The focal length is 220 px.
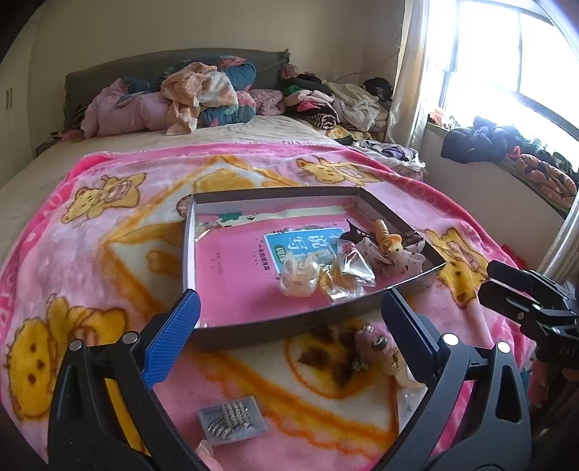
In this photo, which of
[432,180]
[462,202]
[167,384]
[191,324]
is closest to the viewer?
[191,324]

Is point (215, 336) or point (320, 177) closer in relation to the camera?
point (215, 336)

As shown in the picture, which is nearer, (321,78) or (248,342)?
(248,342)

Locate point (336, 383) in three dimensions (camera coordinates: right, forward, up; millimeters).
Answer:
(41, 156, -132)

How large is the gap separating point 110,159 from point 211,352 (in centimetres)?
66.2

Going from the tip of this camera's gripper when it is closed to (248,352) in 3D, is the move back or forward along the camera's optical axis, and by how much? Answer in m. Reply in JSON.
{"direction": "forward", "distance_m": 0.038}

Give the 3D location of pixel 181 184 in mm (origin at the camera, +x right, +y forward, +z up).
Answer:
(-219, 410, 93)

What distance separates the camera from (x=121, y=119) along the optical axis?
862mm

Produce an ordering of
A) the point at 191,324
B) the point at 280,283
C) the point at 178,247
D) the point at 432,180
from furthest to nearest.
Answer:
the point at 432,180 → the point at 178,247 → the point at 280,283 → the point at 191,324

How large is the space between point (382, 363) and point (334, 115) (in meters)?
1.73

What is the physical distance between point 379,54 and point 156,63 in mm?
2140

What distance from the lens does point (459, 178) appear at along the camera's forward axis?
1294 mm

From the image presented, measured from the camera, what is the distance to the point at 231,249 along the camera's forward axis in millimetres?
276

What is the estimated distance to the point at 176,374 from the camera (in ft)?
0.45

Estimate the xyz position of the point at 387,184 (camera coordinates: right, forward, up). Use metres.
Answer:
(0.265, 0.550, 0.123)

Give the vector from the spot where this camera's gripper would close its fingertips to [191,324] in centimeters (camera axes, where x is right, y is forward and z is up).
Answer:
(-4.7, -3.6, -1.1)

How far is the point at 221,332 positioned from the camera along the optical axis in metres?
0.15

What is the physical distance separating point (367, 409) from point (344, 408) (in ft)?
0.07

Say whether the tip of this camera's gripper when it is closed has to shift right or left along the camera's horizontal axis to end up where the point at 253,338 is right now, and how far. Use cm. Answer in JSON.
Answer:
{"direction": "left", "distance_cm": 2.9}

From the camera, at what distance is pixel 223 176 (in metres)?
0.46

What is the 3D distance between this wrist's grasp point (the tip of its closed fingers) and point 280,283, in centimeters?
9.0

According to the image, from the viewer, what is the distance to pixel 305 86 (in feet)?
5.01

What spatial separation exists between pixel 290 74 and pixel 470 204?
1820 millimetres

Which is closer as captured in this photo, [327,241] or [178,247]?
[178,247]

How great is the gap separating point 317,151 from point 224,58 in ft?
3.43

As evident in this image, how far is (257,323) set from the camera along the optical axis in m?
0.15

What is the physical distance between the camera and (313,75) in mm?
1683
